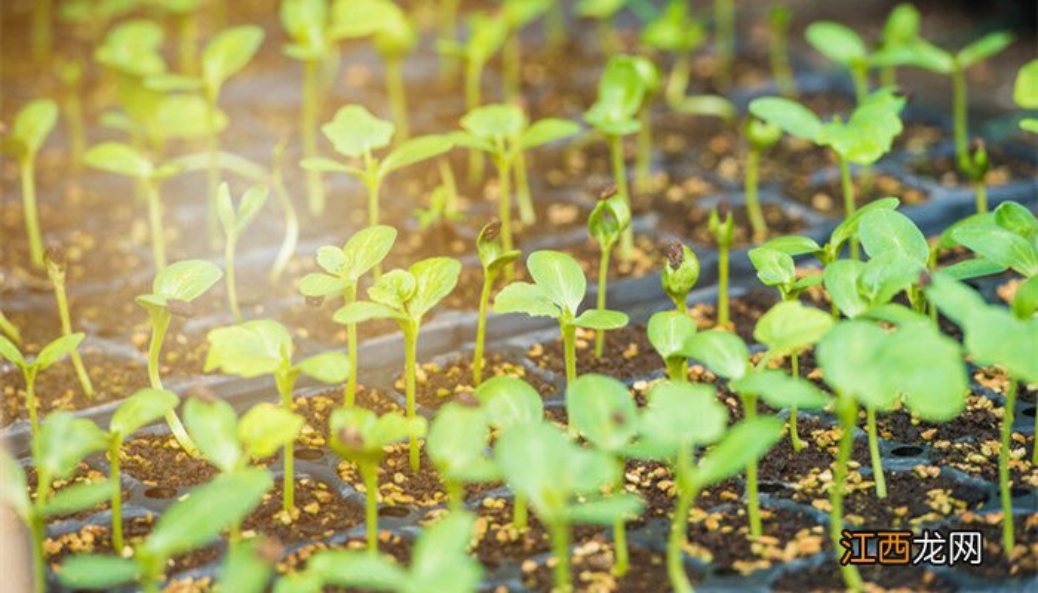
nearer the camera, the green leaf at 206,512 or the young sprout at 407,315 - The green leaf
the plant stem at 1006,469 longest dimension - 2 in
